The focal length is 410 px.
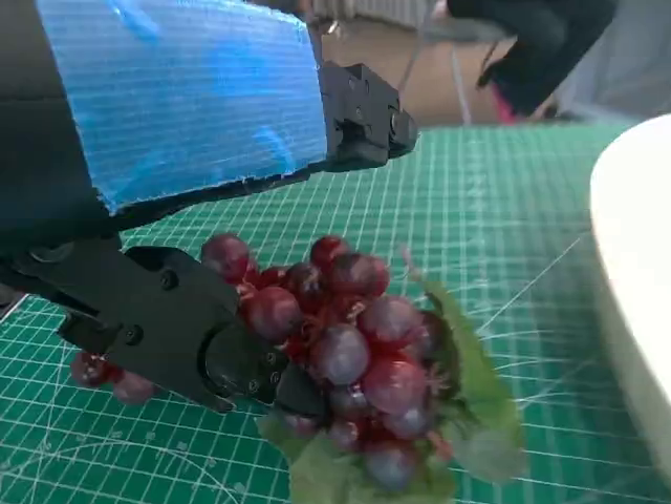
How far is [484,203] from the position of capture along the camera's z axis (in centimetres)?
25.5

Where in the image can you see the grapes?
(351, 348)

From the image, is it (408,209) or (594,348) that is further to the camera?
(408,209)

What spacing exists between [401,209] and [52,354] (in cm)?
20.9

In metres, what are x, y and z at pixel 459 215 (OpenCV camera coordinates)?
(0.076, -0.023, 0.249)

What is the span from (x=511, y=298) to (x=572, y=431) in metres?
0.065

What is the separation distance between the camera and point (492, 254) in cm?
22.0

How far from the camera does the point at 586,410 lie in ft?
0.494

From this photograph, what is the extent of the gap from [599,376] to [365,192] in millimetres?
172

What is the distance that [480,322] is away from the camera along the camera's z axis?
0.187 metres

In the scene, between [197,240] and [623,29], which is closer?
[197,240]

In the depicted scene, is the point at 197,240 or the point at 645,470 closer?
the point at 645,470

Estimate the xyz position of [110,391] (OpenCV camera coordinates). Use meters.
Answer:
(-0.101, 0.062, 0.184)

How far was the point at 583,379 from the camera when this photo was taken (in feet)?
0.525

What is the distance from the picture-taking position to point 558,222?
0.233 m

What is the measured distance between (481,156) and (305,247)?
0.491 feet

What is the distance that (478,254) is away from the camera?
222 mm

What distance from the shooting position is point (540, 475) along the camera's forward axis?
0.136 meters
